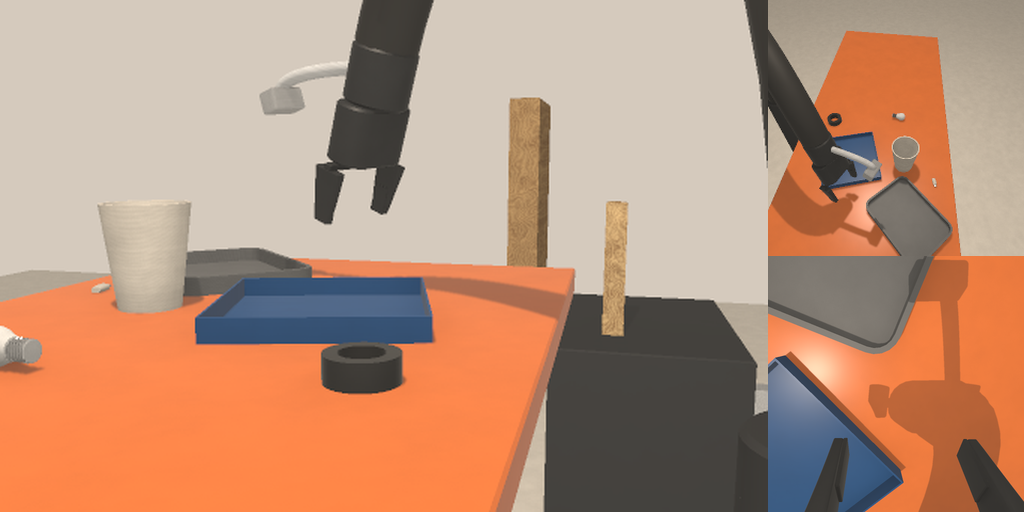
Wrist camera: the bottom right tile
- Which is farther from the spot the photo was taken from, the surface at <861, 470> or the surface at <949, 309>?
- the surface at <861, 470>
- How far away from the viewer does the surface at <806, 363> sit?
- approx. 17.5 cm
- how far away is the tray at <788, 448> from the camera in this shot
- approx. 19.1 cm
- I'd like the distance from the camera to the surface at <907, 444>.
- approx. 21.6 cm
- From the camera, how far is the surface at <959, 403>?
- approx. 21.3 cm
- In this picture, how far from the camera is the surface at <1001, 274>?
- approx. 18.4 cm
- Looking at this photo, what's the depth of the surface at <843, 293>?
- approx. 16.3 cm
